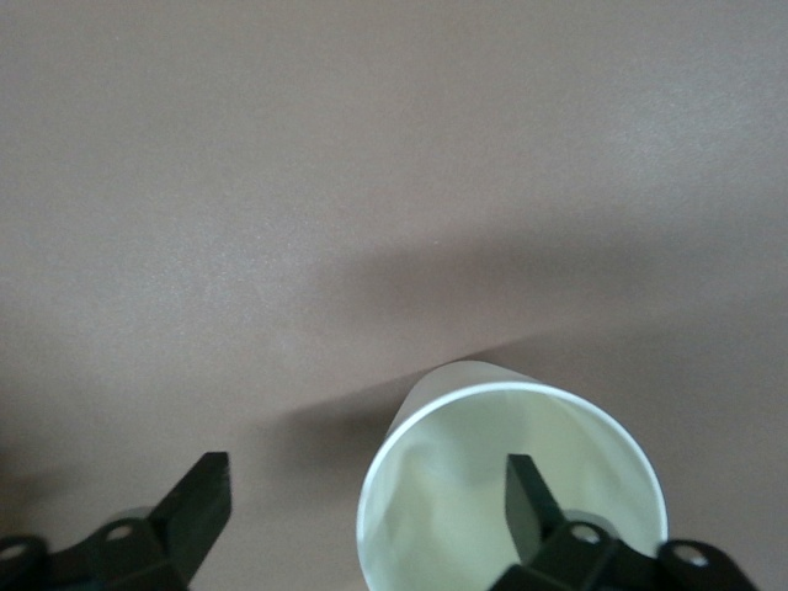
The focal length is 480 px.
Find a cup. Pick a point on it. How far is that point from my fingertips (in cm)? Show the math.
Where the fingertips would meet: pixel (367, 481), depth ≈ 16.4 cm
Cup: pixel (431, 526), depth ≈ 18.1 cm
Ahead = object depth − fingertip depth = 18.1 − 16.4 = 1.7 cm
Right of the fingertips ≈ 2.3 cm
Down from the fingertips ≈ 2.4 cm
Distance = √(ahead² + right² + down²) = √(1.7² + 2.3² + 2.4²) = 3.7 cm
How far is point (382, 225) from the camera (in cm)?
19.5
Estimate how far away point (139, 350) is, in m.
0.199
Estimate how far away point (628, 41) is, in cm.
19.0
